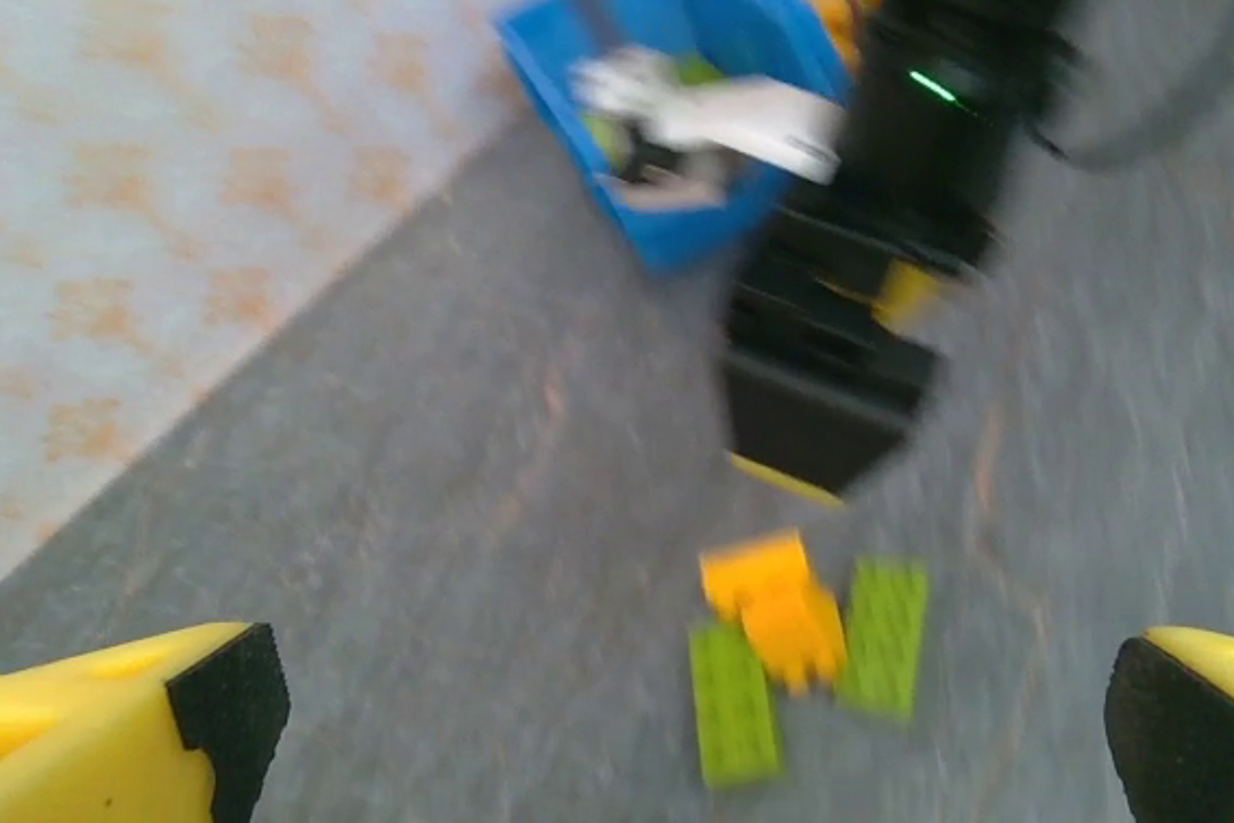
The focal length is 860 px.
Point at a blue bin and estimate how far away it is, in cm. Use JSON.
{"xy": [732, 16], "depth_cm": 60.3}
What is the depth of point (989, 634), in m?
0.367
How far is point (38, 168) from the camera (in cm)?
54.5
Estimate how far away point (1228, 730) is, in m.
0.074
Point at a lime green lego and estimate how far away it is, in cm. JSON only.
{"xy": [736, 730], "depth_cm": 35.7}
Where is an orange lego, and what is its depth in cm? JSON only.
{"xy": [743, 573], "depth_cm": 38.6}
